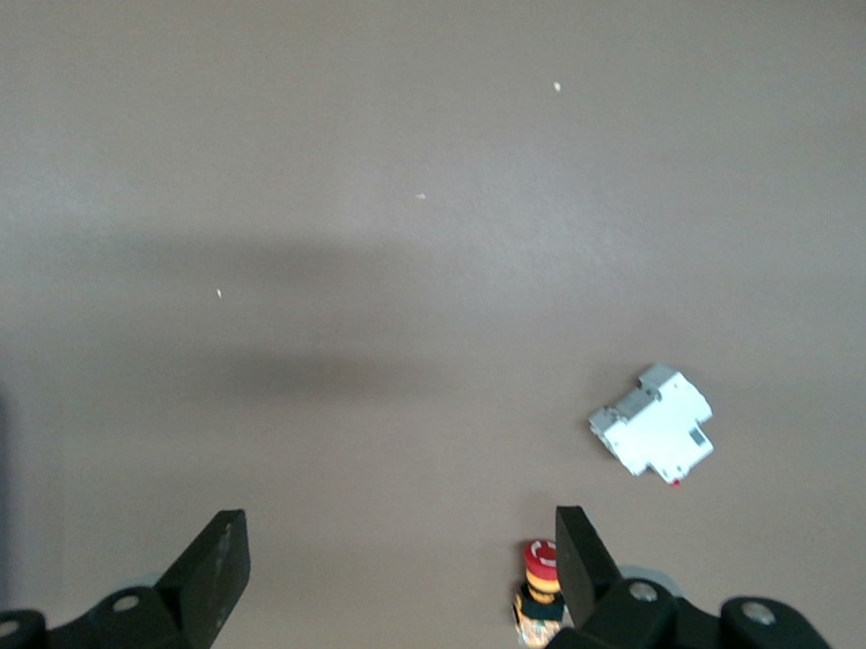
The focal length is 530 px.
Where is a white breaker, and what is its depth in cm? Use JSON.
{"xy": [651, 421], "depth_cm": 38.8}
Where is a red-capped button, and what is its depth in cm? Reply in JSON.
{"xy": [541, 583], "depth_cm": 40.7}
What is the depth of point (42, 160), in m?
0.369
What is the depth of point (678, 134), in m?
0.391
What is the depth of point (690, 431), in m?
0.392
